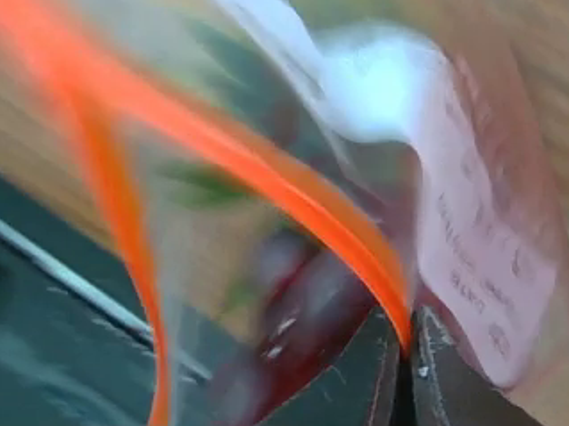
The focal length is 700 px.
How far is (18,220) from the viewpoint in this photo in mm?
424

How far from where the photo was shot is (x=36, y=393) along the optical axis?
1.449 feet

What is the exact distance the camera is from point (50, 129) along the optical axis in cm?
40.5

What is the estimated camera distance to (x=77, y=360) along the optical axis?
0.430 meters

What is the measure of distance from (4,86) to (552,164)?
0.293 m

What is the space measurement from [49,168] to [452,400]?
0.359 m

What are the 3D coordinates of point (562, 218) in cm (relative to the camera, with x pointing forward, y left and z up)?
(33.1, -13.7, -0.2)

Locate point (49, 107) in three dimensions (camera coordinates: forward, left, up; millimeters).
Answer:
(403, 124, 56)

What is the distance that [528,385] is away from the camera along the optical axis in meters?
0.354

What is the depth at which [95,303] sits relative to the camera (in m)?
0.420

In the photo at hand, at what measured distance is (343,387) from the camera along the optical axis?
0.095 metres

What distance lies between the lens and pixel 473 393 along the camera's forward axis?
0.089m

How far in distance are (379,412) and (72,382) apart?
1.244 ft

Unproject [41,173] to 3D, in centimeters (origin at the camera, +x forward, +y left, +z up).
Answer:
(41.3, 13.1, 2.1)

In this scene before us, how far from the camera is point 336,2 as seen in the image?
0.342m
